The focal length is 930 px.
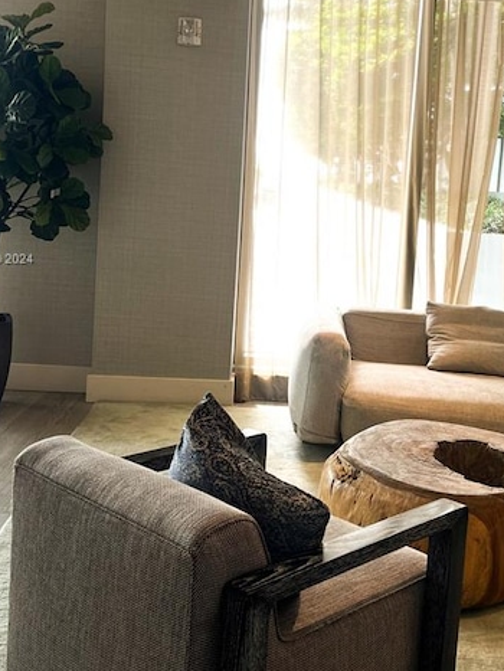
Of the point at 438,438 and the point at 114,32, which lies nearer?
the point at 438,438

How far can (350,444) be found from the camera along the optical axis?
3.23 meters

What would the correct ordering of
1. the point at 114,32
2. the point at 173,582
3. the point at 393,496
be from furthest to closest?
1. the point at 114,32
2. the point at 393,496
3. the point at 173,582

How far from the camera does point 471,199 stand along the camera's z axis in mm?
5448

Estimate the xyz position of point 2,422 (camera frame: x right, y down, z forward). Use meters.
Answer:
(-1.24, 0.43, 4.78)

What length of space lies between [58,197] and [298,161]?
1.40 metres

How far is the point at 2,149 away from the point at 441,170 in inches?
97.6

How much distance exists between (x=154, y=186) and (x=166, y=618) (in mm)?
3659

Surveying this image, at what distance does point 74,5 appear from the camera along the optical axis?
17.1 ft

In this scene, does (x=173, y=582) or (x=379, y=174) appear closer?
(x=173, y=582)

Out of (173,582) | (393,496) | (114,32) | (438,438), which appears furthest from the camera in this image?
(114,32)

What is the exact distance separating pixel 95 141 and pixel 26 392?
4.86ft

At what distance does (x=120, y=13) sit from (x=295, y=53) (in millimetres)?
1023

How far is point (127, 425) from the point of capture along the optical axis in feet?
15.7

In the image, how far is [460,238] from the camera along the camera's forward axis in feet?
17.9

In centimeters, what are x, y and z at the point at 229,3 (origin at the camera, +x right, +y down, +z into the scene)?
(-12, -181, 499)

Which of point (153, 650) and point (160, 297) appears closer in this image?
point (153, 650)

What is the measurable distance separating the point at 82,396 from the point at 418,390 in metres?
2.04

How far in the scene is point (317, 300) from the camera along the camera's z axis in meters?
5.51

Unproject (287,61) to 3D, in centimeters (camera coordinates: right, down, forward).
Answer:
(20, -159, 531)

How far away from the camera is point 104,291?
5.22 m

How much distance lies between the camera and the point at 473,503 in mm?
2775

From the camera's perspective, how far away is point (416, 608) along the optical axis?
2.23m
